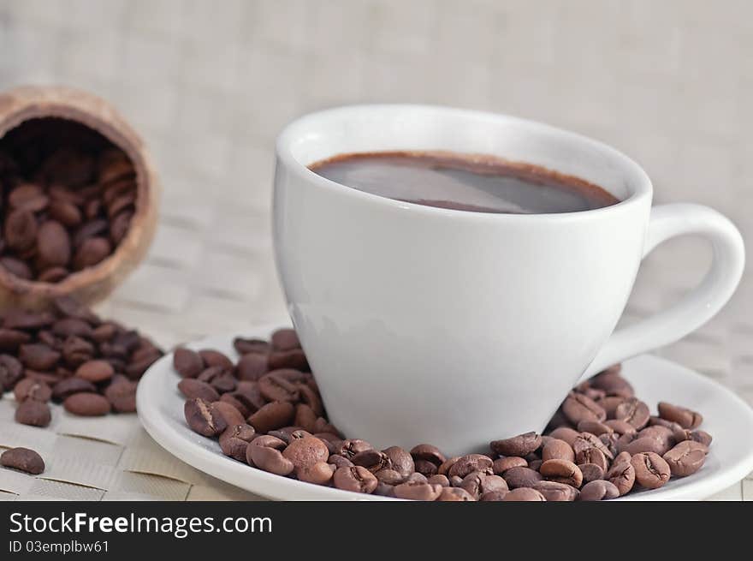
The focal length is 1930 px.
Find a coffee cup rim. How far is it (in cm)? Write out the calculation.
Pixel: (458, 214)
Opposite edges: (275, 145), (650, 186)
Size in pixels = √((650 − 275)² + (186 − 145)²) = 377 px
Actual size ≈ 8.1 cm
Distance = focal length × actual size / size in pixels = 1930 × 8.1 / 377 = 41.5 cm
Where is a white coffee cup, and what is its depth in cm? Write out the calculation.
Pixel: (469, 279)
Opposite edges: (281, 276), (736, 283)
Size in pixels = √((736 − 281)² + (283 − 276)²) = 455 px
Actual size ≈ 9.6 cm
Distance = focal length × actual size / size in pixels = 1930 × 9.6 / 455 = 40.7 cm
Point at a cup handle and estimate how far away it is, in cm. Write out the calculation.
Pixel: (696, 297)
Opposite edges: (578, 381), (724, 217)
Size in pixels = √((724 − 578)² + (381 − 217)²) = 220 px
Actual size ≈ 5.0 cm
Distance = focal length × actual size / size in pixels = 1930 × 5.0 / 220 = 43.9 cm
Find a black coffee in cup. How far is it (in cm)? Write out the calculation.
Pixel: (463, 182)
Opposite edges: (309, 166), (617, 199)
Size in pixels = √((617 − 309)² + (199 − 166)²) = 310 px
Actual size ≈ 6.9 cm
Distance = focal length × actual size / size in pixels = 1930 × 6.9 / 310 = 43.0 cm
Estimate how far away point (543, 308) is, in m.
0.40
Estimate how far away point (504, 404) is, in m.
0.41
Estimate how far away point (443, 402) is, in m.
0.41
